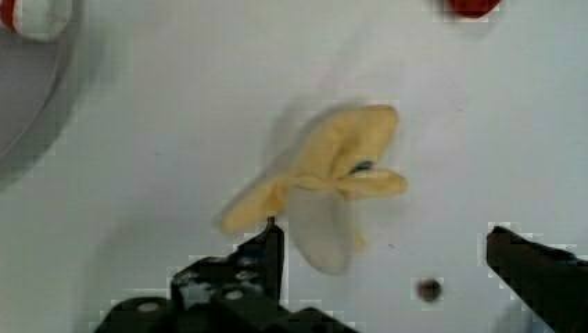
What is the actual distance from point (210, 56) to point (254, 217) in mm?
114

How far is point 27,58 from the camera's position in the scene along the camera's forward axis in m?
0.276

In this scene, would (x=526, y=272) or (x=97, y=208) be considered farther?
(x=97, y=208)

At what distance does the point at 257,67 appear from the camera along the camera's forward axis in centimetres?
28.7

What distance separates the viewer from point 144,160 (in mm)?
288

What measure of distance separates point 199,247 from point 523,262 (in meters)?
0.194

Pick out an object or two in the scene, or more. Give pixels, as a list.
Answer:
- banana (326, 181)

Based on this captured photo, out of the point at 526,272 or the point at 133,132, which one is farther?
the point at 133,132

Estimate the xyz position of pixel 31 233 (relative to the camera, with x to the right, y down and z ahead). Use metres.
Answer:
(-0.181, 0.049, 0.289)

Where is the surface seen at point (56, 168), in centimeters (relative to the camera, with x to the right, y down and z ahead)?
(-16.6, 0.5, 29.3)

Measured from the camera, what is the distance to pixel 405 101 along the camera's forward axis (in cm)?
27.0

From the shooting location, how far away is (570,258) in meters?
0.130

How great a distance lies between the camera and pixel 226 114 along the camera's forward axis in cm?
28.6

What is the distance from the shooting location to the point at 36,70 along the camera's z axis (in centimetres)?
27.7

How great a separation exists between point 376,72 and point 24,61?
0.226m

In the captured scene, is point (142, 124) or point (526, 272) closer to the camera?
point (526, 272)

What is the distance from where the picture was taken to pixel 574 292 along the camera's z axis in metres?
0.118

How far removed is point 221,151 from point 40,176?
0.414 ft
